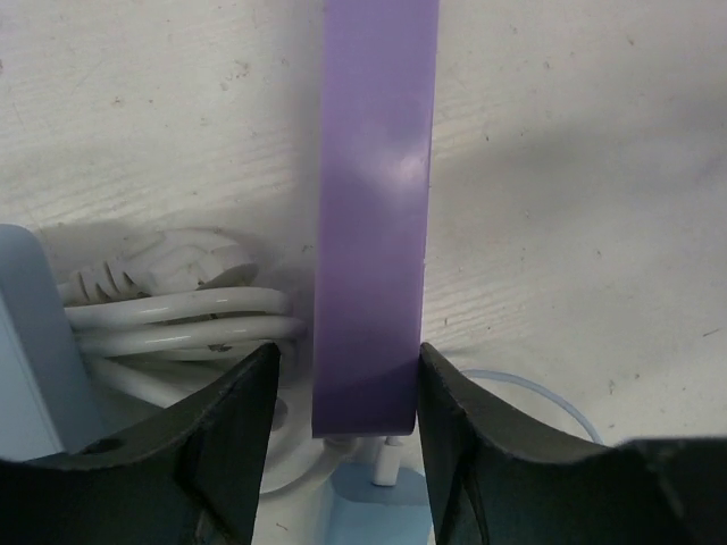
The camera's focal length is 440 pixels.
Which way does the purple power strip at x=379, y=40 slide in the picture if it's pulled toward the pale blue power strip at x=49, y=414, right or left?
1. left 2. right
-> 1.
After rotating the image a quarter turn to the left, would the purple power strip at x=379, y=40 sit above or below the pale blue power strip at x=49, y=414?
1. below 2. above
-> 2.
